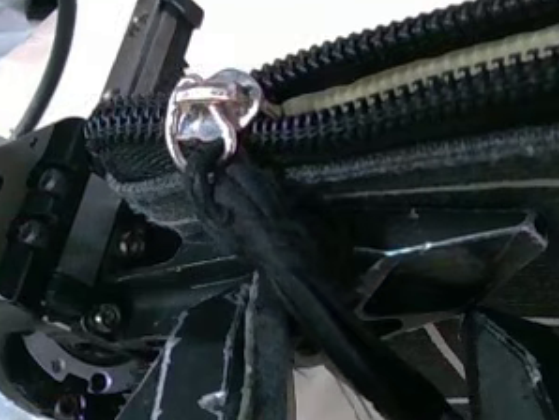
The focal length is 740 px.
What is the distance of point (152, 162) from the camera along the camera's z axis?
0.10 m

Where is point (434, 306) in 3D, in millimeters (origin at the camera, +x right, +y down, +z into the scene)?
(20, 13, 95)

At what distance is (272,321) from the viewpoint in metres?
0.08

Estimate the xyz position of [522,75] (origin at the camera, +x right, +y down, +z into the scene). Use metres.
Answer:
(0.023, -0.013, 0.070)

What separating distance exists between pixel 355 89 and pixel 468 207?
0.02 metres

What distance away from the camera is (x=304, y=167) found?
8.4cm

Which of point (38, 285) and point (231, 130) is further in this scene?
point (38, 285)

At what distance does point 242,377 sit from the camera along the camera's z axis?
0.230 ft

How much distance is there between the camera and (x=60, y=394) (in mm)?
152

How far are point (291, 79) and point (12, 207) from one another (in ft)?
0.25

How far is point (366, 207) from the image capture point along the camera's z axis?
3.47 inches

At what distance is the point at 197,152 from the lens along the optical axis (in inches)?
3.31

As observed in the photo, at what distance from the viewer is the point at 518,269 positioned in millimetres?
87

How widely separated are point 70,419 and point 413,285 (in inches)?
3.68

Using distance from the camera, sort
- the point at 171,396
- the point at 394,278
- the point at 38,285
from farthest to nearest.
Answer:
1. the point at 38,285
2. the point at 394,278
3. the point at 171,396

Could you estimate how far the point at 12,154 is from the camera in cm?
14.7

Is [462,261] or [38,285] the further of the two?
[38,285]

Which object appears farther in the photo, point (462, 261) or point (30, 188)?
point (30, 188)

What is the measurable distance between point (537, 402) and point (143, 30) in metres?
0.12

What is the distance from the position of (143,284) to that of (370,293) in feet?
0.17

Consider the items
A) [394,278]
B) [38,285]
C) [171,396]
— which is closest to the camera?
[171,396]

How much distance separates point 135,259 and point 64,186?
19 mm

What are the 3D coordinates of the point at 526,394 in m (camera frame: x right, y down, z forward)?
(0.025, 0.018, 0.072)
